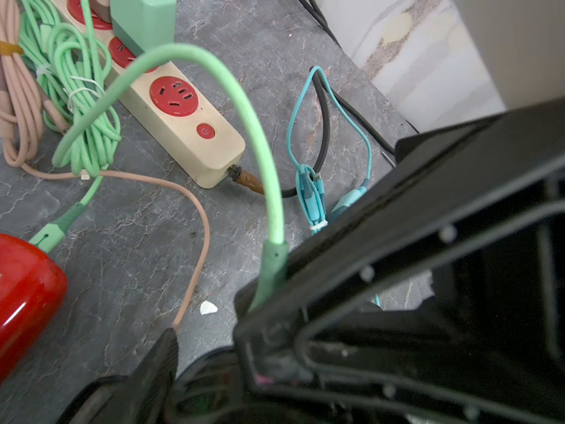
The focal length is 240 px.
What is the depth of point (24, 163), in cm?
14.9
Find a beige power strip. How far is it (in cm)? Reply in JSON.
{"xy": [197, 136], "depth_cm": 18.1}
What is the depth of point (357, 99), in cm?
35.7
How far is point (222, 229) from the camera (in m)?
0.194
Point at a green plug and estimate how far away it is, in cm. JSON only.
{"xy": [143, 19], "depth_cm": 15.4}
